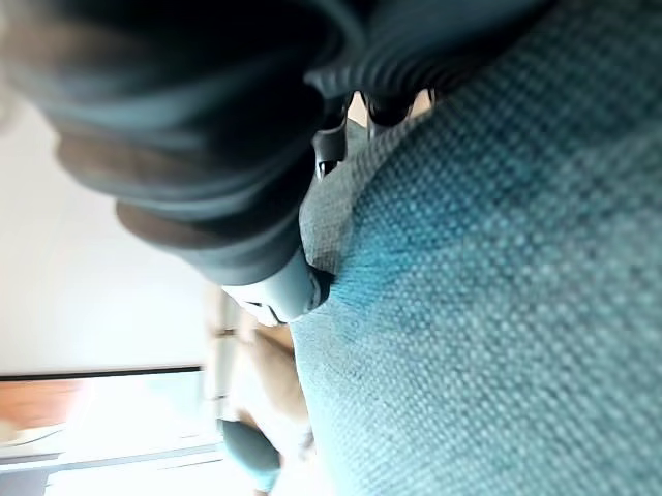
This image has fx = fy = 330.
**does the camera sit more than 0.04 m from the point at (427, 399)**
yes

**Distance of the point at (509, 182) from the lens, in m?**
Looks like 0.073 m.

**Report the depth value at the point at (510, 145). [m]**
Depth: 0.072 m.

